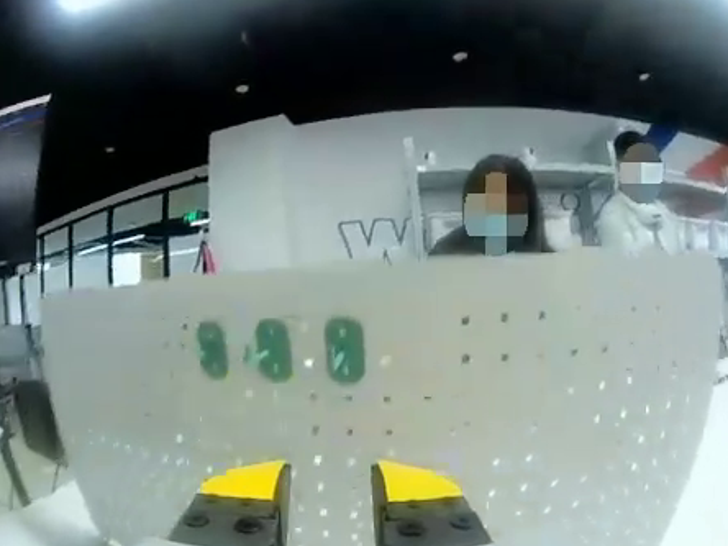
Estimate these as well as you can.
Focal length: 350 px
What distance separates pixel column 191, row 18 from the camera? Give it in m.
1.53
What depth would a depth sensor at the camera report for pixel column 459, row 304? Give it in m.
0.21
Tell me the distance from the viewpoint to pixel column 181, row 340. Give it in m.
0.24
